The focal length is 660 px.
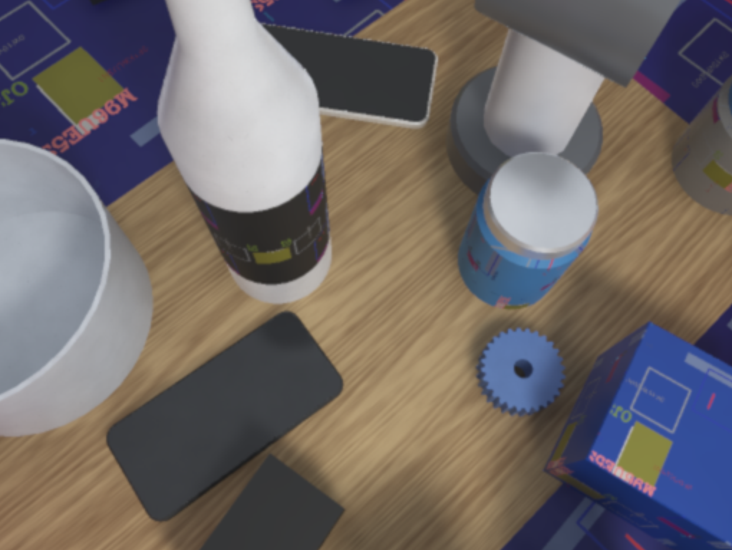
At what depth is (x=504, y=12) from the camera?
0.355m

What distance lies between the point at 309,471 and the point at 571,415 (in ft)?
0.585

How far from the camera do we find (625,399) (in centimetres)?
36.4

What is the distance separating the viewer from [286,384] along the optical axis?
44.5 cm

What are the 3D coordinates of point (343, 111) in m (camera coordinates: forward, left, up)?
(0.522, 0.018, 0.131)

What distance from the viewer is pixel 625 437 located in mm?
357

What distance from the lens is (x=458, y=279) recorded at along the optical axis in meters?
0.482

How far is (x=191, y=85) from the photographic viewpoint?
10.60 inches

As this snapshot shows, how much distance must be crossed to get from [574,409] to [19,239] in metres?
0.412

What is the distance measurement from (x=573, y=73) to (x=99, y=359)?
33.2 centimetres

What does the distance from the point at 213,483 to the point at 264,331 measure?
0.339 ft

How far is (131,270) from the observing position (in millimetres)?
425

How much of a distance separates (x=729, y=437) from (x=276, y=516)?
0.256m

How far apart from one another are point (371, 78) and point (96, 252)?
0.825 feet

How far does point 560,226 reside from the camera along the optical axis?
1.247 feet

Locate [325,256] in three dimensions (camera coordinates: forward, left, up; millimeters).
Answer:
(451, 28, 13)

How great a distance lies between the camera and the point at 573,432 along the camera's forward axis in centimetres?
41.0

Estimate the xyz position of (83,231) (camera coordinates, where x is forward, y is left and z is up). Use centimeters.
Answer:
(48.7, 20.7, 3.2)
